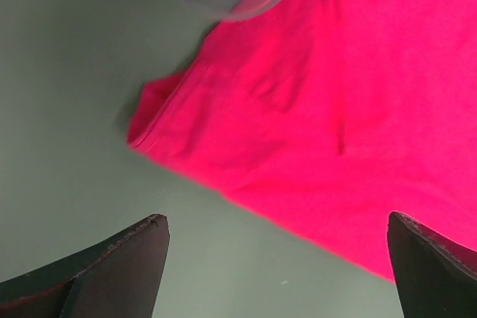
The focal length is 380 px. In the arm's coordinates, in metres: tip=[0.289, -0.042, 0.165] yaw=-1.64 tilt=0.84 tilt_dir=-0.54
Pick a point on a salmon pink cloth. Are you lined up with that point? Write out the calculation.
Salmon pink cloth: pixel (395, 88)
Spot straight below the gripper: (190, 172)
Offset right in the image ≈ 0.190 m
Offset up in the image ≈ 0.064 m
Image right, in the arm's axes = (cos(yaw), sin(yaw)) = (cos(-1.64), sin(-1.64)) = (-0.069, -0.998)
Image up, in the arm's axes = (-sin(yaw), cos(yaw)) = (0.998, -0.069)
Move = offset right · image right + offset up · image up = 0.190 · (-0.069, -0.998) + 0.064 · (0.998, -0.069) = (0.051, -0.194) m
New position = tip + move = (0.289, -0.042) + (0.051, -0.194) = (0.340, -0.236) m
Distance to move = √(0.051² + (-0.194)²) = 0.201 m
Lined up (within 0.02 m)? 0.201 ≥ 0.02, so no
